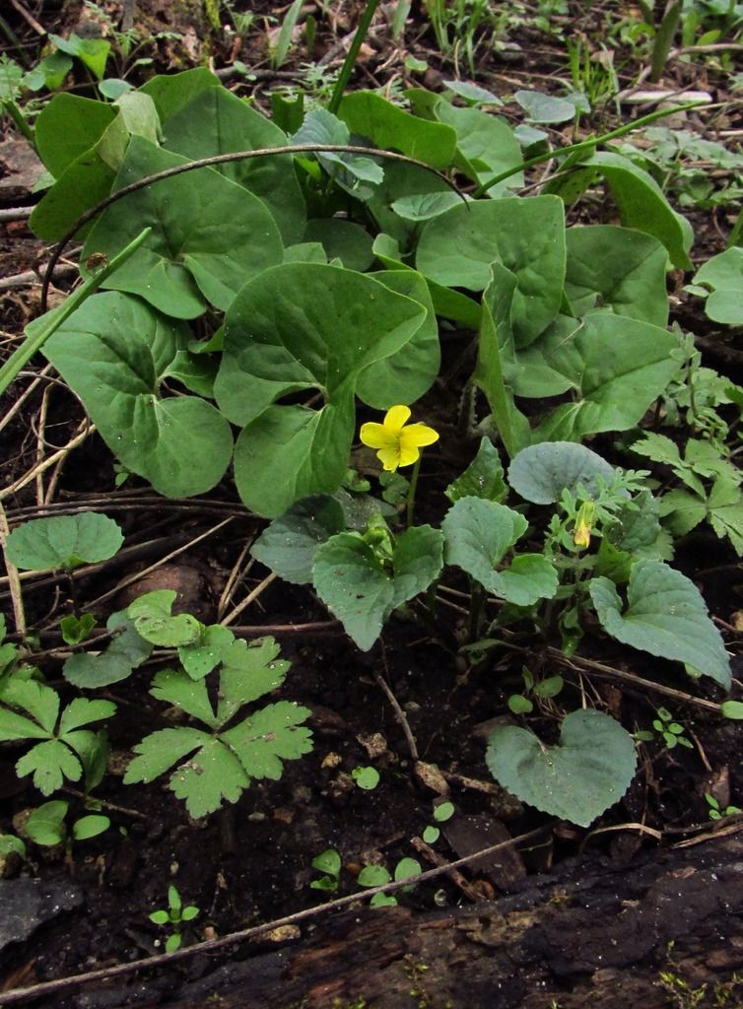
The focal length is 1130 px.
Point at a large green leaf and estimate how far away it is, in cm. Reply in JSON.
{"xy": [298, 359], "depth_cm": 28.7}
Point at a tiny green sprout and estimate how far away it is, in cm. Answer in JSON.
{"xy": [174, 918], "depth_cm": 23.8}
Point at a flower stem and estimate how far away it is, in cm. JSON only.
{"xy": [413, 490], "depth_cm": 28.2}
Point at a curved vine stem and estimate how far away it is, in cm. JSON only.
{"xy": [223, 162], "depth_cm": 28.8}
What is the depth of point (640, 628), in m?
0.252
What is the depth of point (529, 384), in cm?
31.0
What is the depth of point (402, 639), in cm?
28.8
